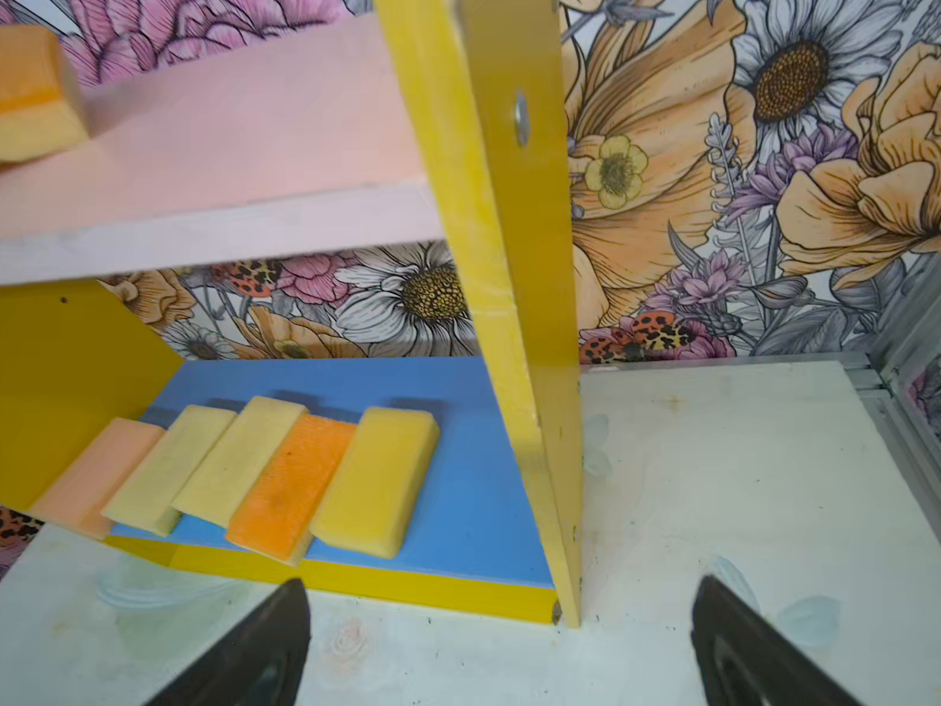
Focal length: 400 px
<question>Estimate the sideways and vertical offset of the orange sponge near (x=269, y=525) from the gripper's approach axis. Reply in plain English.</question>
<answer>The alignment correction needed for the orange sponge near (x=269, y=525) in the tool frame is 7.2 inches left and 6.2 inches down.</answer>
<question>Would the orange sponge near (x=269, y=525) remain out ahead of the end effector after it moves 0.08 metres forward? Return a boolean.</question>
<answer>true</answer>
